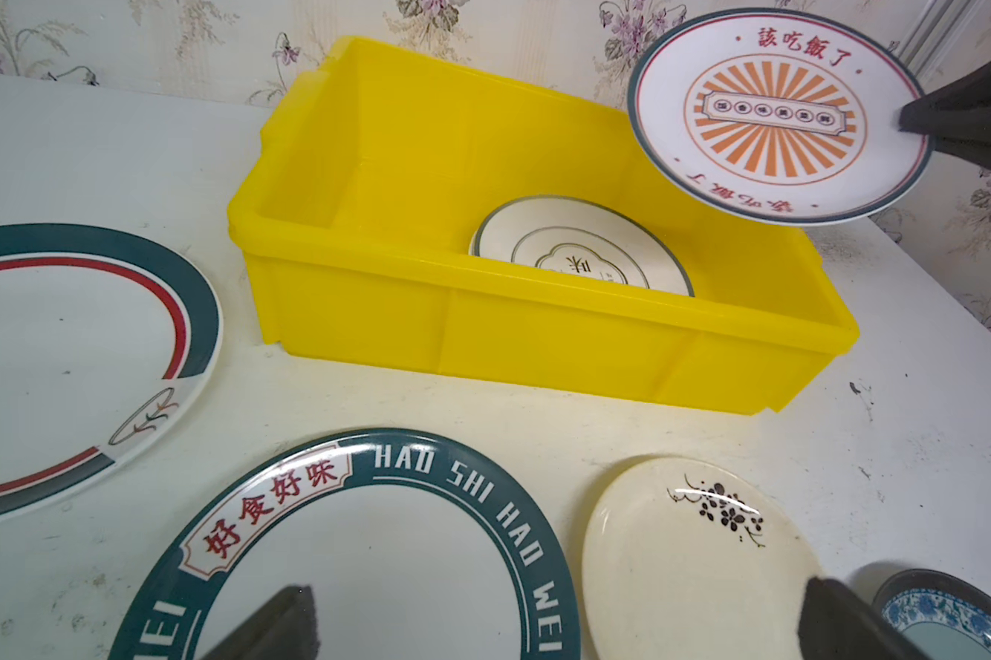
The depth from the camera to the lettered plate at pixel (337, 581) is 22.8 centimetres.
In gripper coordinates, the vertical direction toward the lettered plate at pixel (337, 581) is down.
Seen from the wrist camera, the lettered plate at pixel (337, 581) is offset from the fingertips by 10.1 centimetres to the left.
